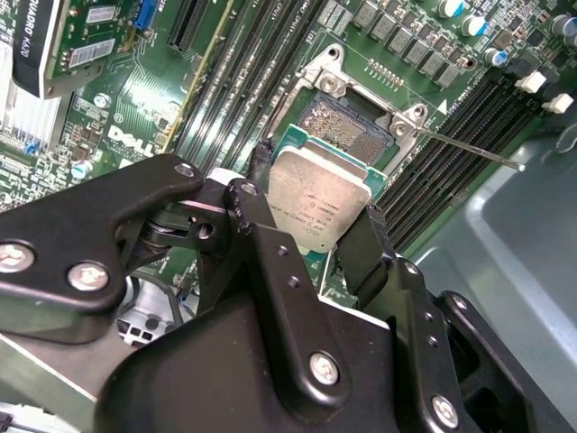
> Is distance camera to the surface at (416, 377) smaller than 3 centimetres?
No.
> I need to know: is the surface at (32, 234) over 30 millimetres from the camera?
Yes.
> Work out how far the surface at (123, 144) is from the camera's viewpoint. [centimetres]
20.3 centimetres.
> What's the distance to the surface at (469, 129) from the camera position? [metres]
0.194 metres.
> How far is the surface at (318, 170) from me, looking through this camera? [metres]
0.139 metres.
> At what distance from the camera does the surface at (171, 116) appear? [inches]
7.7 inches.
